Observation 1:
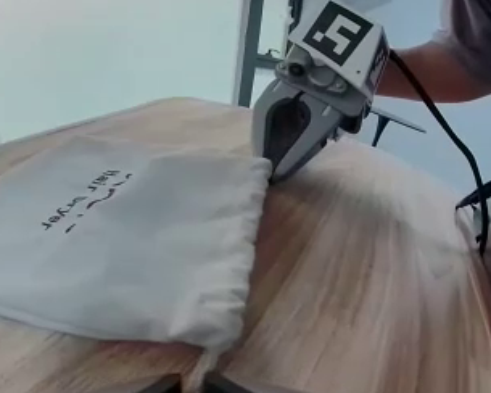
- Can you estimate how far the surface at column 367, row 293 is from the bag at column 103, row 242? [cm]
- 18.3 cm
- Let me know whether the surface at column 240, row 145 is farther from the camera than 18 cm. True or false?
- True
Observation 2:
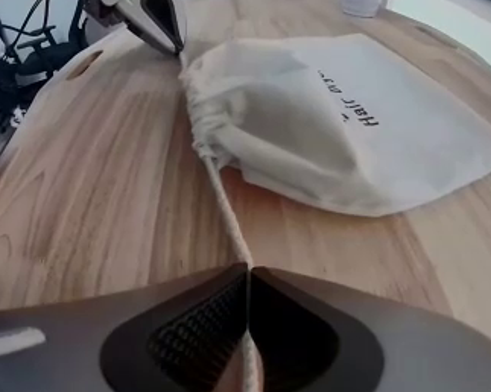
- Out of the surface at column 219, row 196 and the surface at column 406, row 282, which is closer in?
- The surface at column 406, row 282
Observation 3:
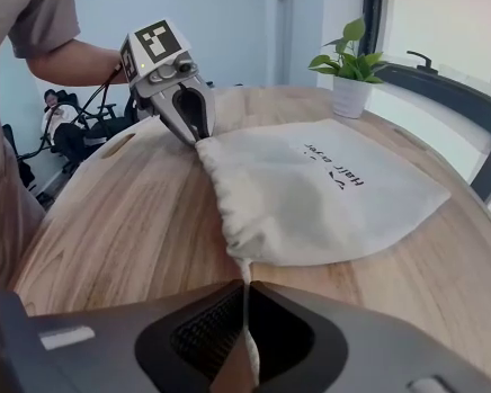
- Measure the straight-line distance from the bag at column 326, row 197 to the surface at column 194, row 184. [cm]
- 15.0 cm
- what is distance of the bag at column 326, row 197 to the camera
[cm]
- 15.6 cm
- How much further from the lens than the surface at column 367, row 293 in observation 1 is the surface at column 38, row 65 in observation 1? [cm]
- 40.0 cm
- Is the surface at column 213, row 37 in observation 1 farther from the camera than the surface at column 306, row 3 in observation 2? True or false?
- True
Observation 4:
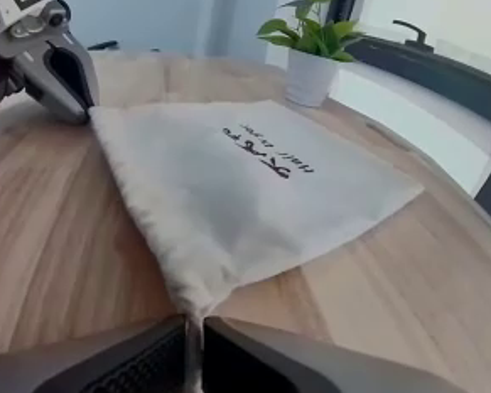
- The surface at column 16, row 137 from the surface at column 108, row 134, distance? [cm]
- 12.2 cm
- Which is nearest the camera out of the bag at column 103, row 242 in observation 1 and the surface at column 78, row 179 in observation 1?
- The bag at column 103, row 242 in observation 1
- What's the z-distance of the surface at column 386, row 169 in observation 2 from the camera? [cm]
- 15.1 cm
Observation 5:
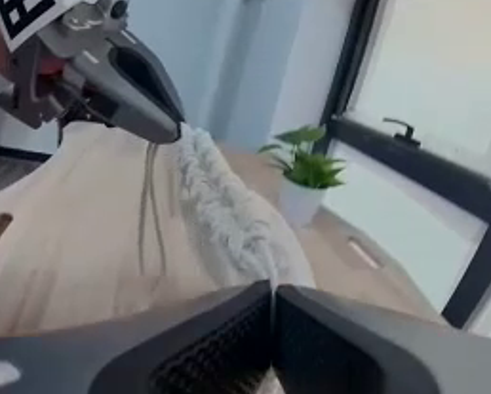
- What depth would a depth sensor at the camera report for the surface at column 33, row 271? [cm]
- 35.2 cm
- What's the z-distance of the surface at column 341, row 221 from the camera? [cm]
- 69.0 cm
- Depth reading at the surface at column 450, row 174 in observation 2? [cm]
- 14.3 cm
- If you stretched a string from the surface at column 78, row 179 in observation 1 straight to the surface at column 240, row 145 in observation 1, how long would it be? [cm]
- 24.0 cm
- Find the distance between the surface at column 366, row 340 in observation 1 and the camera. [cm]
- 12.4 cm
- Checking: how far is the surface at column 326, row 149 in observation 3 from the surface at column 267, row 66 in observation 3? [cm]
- 144.7 cm
